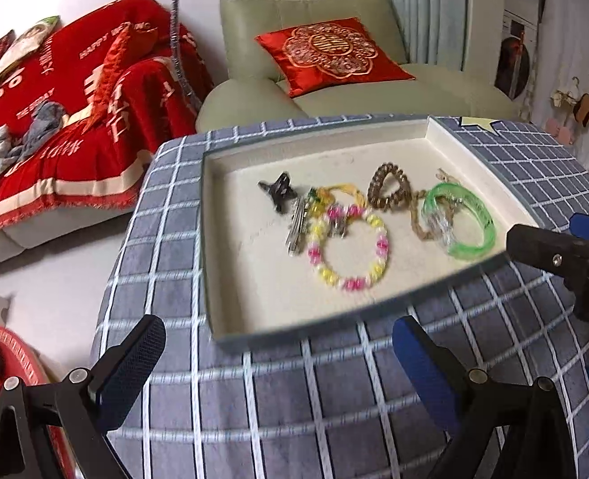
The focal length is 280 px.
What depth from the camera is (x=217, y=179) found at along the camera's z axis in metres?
0.292

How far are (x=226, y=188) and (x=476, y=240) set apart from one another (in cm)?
25.3

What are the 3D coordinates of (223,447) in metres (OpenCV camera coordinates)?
(-0.041, 0.127, 0.129)

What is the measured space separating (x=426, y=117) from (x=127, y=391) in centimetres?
38.9

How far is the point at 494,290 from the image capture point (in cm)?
18.1

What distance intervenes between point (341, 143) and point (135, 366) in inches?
11.92

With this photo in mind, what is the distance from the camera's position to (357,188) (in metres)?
0.264

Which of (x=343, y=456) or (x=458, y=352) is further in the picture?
(x=458, y=352)

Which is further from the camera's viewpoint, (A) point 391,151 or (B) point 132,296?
(A) point 391,151

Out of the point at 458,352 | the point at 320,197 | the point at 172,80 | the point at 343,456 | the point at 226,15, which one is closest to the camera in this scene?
the point at 343,456

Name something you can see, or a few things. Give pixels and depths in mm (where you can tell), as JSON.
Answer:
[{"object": "grey checked cloth", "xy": [298, 425], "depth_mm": 138}, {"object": "silver clip", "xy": [298, 228], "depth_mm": 224}, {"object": "shallow white tray", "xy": [226, 326], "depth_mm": 180}, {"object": "red blanket", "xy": [52, 89]}, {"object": "green bangle", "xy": [481, 223]}, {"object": "brown coil hair tie", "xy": [383, 187]}]

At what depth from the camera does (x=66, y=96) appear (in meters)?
0.879

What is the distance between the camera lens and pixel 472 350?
15.5 cm

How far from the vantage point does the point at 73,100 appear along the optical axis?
901 mm

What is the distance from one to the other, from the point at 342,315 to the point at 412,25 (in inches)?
53.68

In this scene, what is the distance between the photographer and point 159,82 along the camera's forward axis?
0.601m

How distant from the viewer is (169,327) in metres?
0.185

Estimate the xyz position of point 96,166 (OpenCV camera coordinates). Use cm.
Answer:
(-62.1, -23.1, 68.5)
